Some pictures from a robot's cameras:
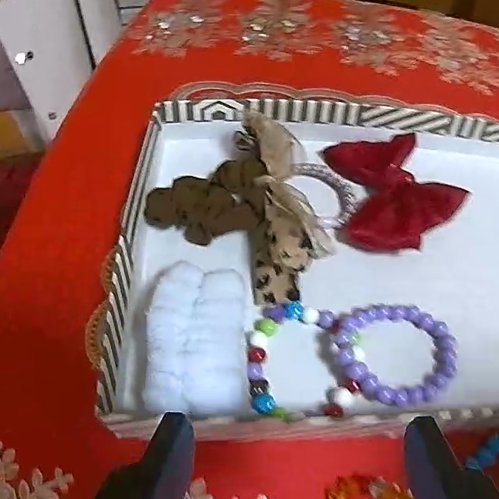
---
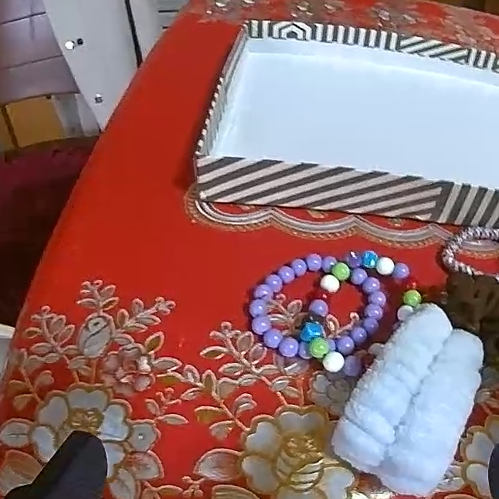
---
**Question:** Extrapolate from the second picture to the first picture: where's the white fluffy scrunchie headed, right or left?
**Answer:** left

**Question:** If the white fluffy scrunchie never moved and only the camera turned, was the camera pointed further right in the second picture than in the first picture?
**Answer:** no

